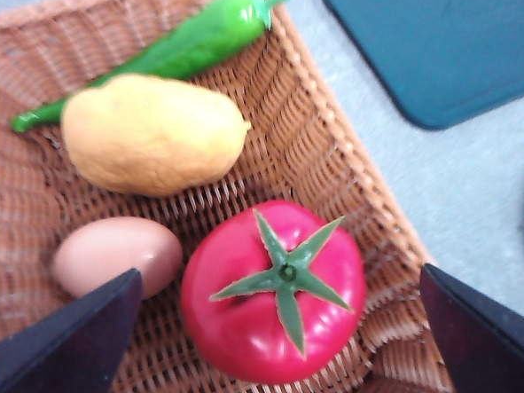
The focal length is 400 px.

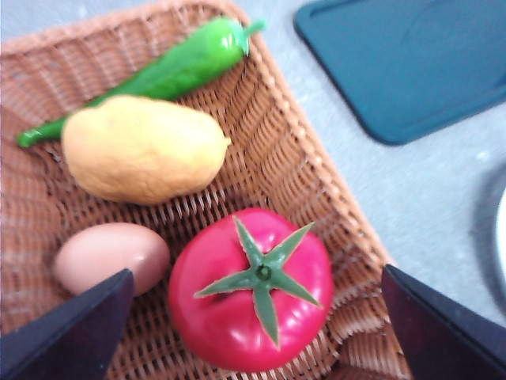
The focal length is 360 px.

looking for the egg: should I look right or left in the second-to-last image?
Left.
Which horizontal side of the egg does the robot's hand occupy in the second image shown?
Right.
